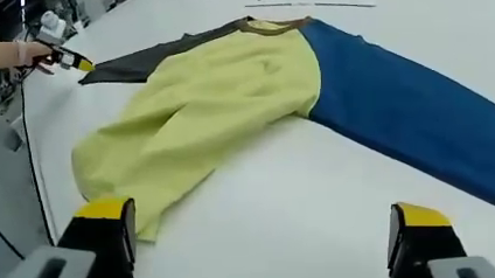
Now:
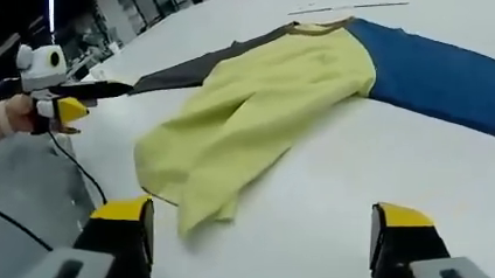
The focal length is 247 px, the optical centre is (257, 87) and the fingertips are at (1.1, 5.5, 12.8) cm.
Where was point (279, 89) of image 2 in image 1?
[212, 101]
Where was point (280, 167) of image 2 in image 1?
[205, 191]
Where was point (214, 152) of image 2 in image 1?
[142, 166]
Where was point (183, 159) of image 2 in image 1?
[114, 170]
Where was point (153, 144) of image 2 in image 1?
[89, 150]
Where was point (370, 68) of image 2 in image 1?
[316, 82]
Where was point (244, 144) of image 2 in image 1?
[173, 160]
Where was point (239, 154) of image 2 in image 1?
[167, 171]
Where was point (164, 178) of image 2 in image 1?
[97, 187]
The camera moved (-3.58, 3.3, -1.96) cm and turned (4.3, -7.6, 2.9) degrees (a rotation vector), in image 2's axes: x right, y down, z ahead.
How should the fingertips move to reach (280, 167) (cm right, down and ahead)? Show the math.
Match in image 1: (205, 191)
Lens distortion: too large to triangulate
Estimated depth: about 21.5 cm
Right of the camera: about 2.1 cm
Down from the camera: about 7.3 cm
From the fingertips = (right, down, depth) - fingertips = (2.1, 7.3, 21.5) - (1.1, 5.5, 12.8) = (1.0, 1.8, 8.7) cm
Between the fingers? no
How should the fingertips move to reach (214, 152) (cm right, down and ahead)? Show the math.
Match in image 1: (142, 166)
Lens distortion: too large to triangulate
Estimated depth: about 23.1 cm
Right of the camera: about -4.2 cm
Down from the camera: about 6.3 cm
From the fingertips = (right, down, depth) - fingertips = (-4.2, 6.3, 23.1) - (1.1, 5.5, 12.8) = (-5.3, 0.8, 10.3) cm
Between the fingers? no
